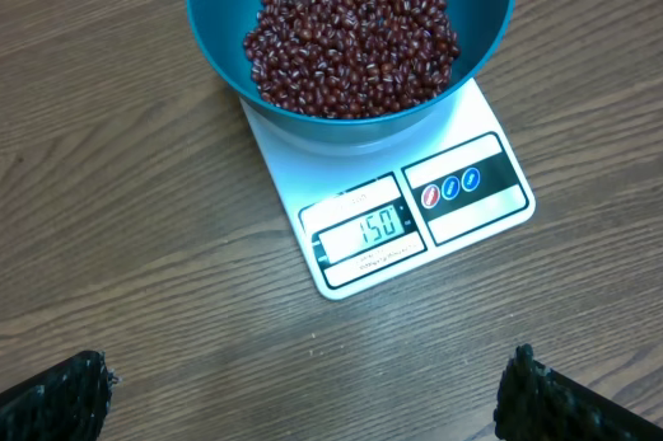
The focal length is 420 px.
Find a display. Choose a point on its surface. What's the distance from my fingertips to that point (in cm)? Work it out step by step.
Where the fingertips would meet: at (306, 376), depth ≈ 9.5 cm
Display: at (376, 228), depth ≈ 26.6 cm
Forward = object depth - fingertip depth = 26.6 - 9.5 = 17.1 cm
Right of the fingertips ≈ 4.3 cm
Down from the fingertips ≈ -3.5 cm
Distance = sqrt(forward^2 + right^2 + down^2) = sqrt(17.1^2 + 4.3^2 + (-3.5)^2) = 18.0 cm
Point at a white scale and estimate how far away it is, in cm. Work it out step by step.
Pixel: (390, 207)
Edges: (282, 204), (494, 117)
Span in the image = sqrt((494 - 282)^2 + (204 - 117)^2) = 229 px
Real span ≈ 15.2 cm
Distance from the camera = focal length * real span / span in the image = 420 * 15.2 / 229 = 27.9 cm
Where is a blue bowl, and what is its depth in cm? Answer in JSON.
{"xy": [223, 18], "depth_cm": 24.3}
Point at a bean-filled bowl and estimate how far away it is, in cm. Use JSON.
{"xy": [341, 67], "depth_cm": 24.6}
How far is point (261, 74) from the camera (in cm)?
26.2
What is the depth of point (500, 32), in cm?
19.6
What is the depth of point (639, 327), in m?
0.26
